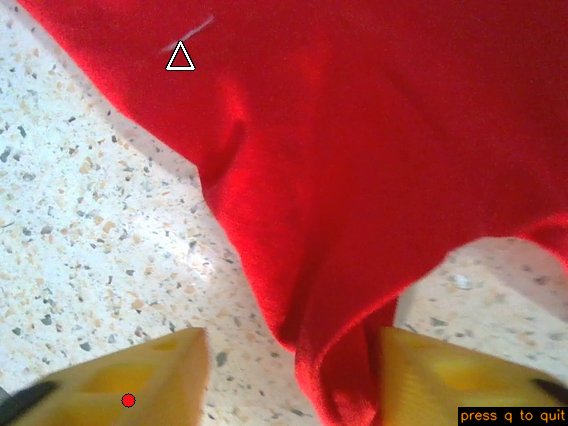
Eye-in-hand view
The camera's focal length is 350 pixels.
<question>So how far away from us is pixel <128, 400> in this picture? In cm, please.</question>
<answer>approximately 5.9 centimetres</answer>
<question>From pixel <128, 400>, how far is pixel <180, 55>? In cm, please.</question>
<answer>approximately 8.0 centimetres</answer>
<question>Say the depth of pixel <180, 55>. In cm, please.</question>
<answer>approximately 9.0 centimetres</answer>
